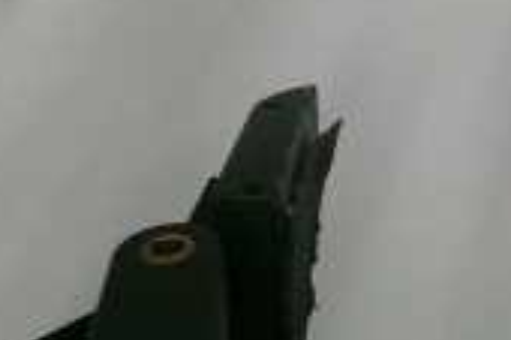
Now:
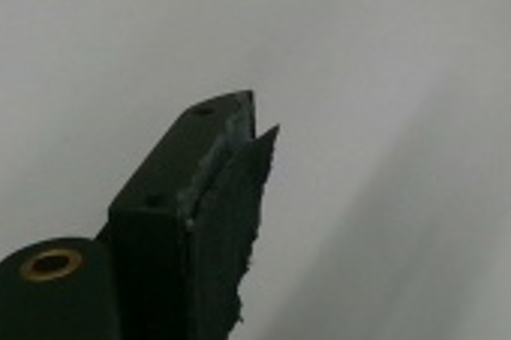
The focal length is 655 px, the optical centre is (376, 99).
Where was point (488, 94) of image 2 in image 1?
[426, 215]
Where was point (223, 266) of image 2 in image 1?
on the gripper
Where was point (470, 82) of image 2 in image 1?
[408, 206]
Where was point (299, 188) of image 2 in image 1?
out of view
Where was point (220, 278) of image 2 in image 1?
on the gripper
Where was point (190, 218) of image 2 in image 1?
on the gripper
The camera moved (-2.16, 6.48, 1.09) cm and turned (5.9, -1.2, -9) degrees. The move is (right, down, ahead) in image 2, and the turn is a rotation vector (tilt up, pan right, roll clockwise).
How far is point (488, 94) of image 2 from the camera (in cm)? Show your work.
Same point in image 1: (426, 215)
Lens distortion: small
Without the rotation = (426, 215) rotated by (-5.9, 1.2, 9) degrees = (417, 294)
Shift in y = 294 - 94 = 200 px
Pixels from centre = 294 - 99 = 195 px
Depth = (focal length × move down - pixels from centre × move ahead) / shift = (655 × 6.48 - 195 × 1.09) / 200 = (4244.4 - 212.55) / 200 = 4031.85 / 200 = 20.2 cm
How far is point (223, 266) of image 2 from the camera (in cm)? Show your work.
Same point in image 1: it moves with the camera, so can't triangulate
Estimated depth ≈ 8.2 cm
